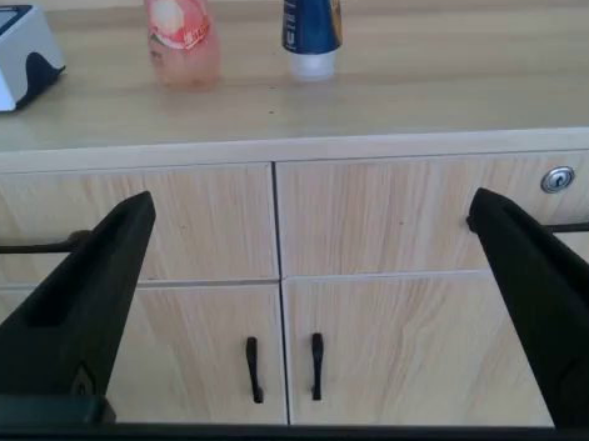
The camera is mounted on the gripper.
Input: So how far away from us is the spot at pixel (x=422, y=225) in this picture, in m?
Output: It's 0.344 m away.
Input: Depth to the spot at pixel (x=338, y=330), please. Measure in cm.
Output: It's 41.8 cm away.
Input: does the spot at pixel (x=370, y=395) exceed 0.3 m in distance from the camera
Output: yes
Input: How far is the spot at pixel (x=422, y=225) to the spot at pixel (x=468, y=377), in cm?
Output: Approximately 27.1 cm.
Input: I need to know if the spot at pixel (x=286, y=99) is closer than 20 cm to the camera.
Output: no
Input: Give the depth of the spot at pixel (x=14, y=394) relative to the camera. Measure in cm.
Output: It's roughly 6.1 cm from the lens.
